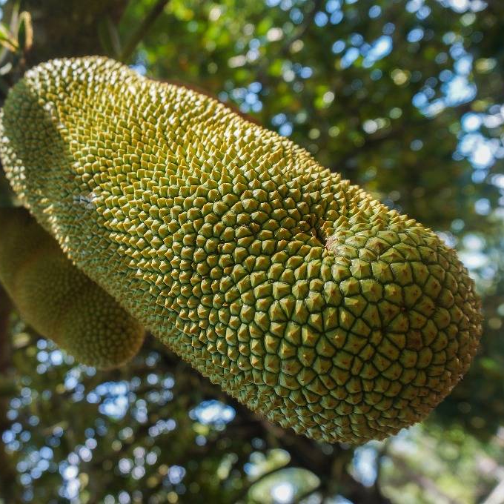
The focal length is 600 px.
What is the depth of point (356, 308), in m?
0.355
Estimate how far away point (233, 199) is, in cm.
40.0
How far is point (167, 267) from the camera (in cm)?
41.1
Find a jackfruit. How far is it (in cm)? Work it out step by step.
Position in the image: (243, 250)
Opposite edges: (12, 95), (448, 387)
Span in pixels = sqrt((448 - 12)^2 + (387 - 95)^2) = 525 px
Actual span: about 34.8 cm
Distance from the camera = focal length * actual span / span in pixels = 600 * 34.8 / 525 = 39.8 cm
